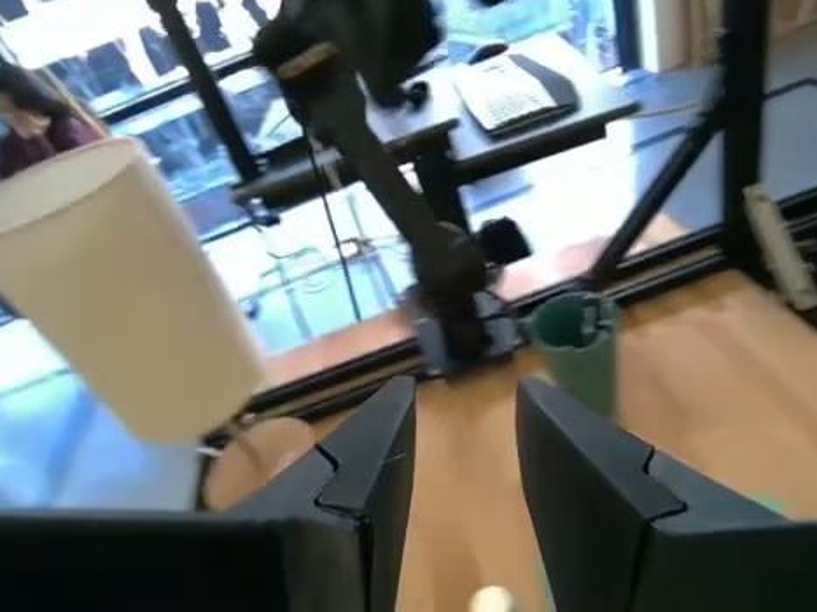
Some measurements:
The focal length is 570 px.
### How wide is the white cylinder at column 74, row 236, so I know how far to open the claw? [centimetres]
Close to 13.9 centimetres.

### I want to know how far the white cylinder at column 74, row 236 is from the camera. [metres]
0.405 metres, roughly.

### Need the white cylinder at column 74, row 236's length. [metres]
Roughly 0.277 metres.

